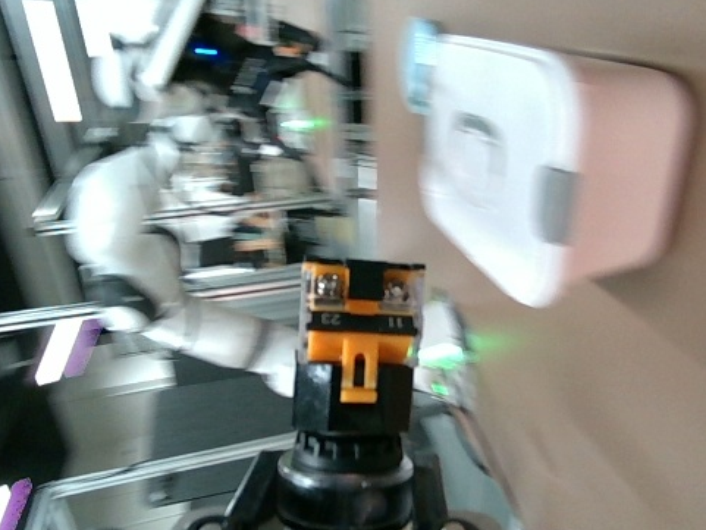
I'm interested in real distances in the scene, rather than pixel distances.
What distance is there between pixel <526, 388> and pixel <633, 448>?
25.7 cm
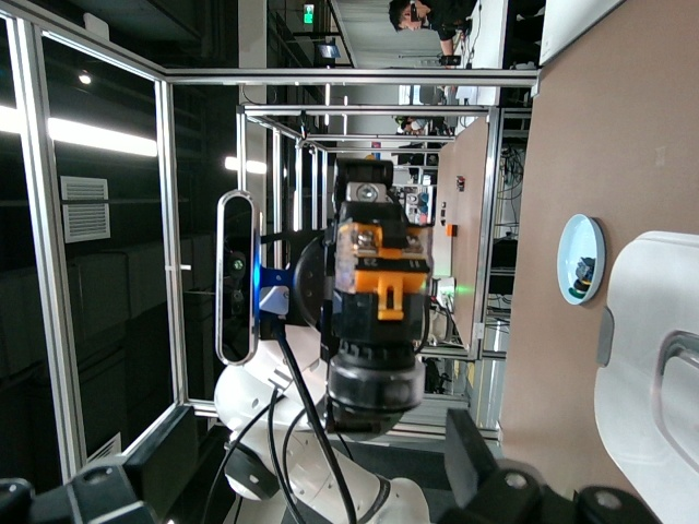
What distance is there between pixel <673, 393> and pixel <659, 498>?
8.7 cm
